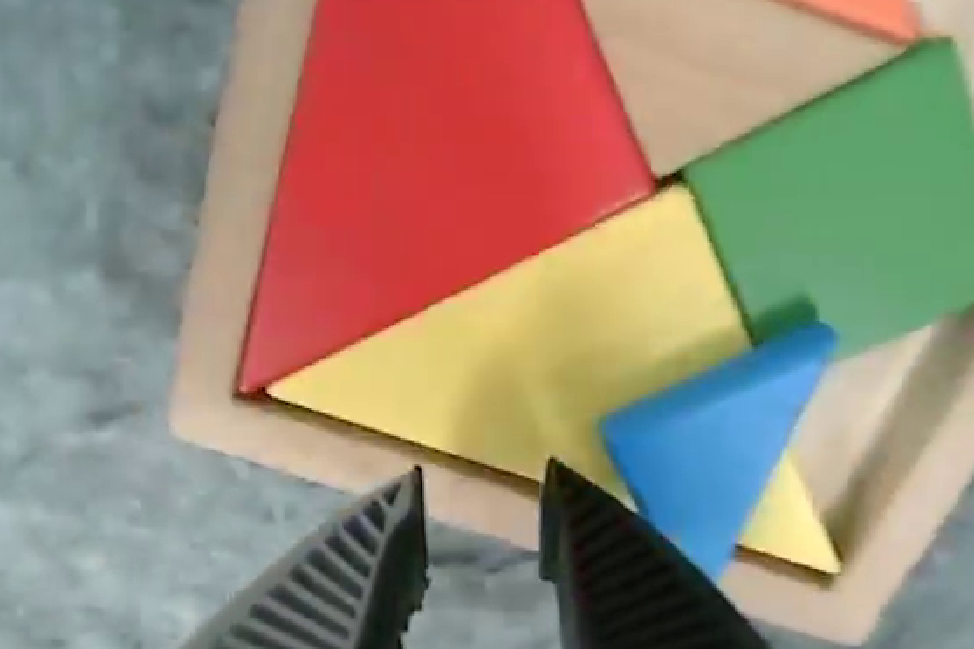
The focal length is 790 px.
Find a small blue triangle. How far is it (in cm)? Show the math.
Location: (716, 437)
Opposite edges: (654, 394), (780, 458)
Apparent size = sqrt((780 - 654)^2 + (458 - 394)^2) = 141 px
Actual size ≈ 2.0 cm
Depth = focal length * actual size / apparent size = 790 * 2.0 / 141 = 11.2 cm
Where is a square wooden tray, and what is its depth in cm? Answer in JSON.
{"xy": [213, 290], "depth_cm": 11.8}
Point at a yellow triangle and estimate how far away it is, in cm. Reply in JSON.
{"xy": [547, 351], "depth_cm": 12.0}
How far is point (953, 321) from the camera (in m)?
0.121
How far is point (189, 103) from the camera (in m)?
0.116
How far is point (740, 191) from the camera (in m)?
0.111
